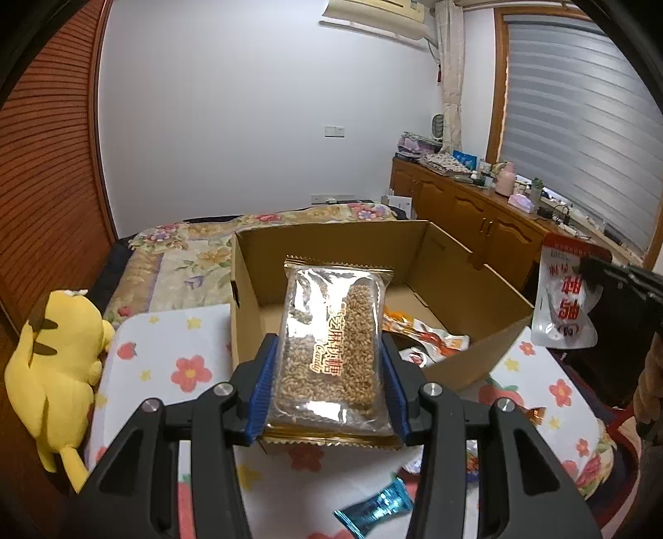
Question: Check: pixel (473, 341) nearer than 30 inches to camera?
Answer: Yes

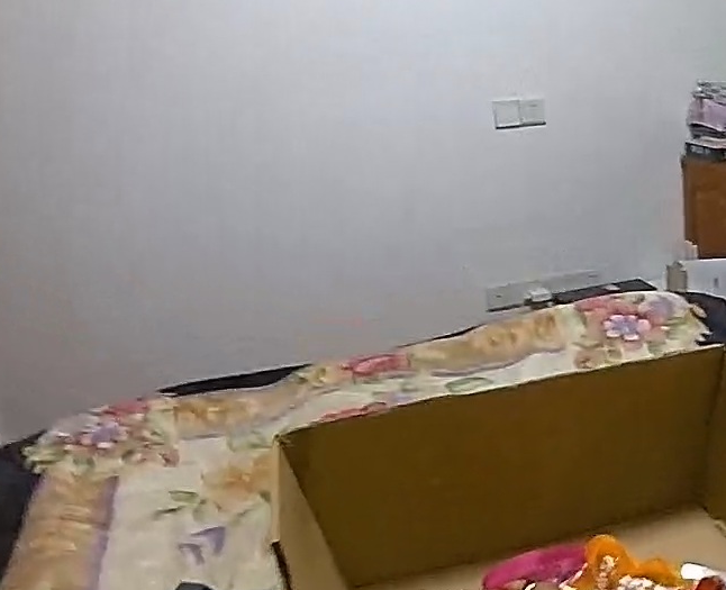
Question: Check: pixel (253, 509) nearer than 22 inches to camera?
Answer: No

